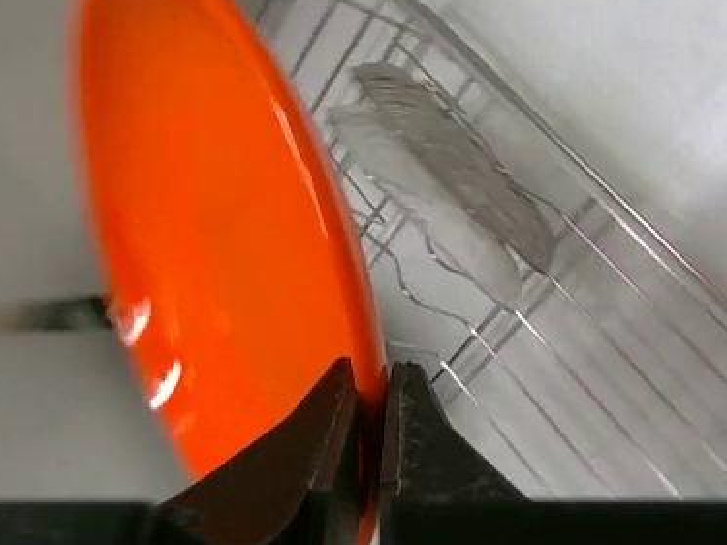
(1) Find the distance between the spot at pixel x=16, y=229 and the camera. Use centimeters. Leave out the unit.
Solution: 63.7
(2) Camera distance of the spot at pixel x=708, y=80 in centimeters? Leave out the unit.
Solution: 38.4
(3) Depth to the spot at pixel x=165, y=78, please. Use centimeters. Leave out the unit.
Solution: 19.3
(4) What distance separates the spot at pixel x=590, y=429 from the camera in centimeters? Leave out the unit.
Solution: 43.3
(5) From this vantage point, how far off is the spot at pixel x=59, y=425 in centimeters? Leave out the unit.
Solution: 65.4
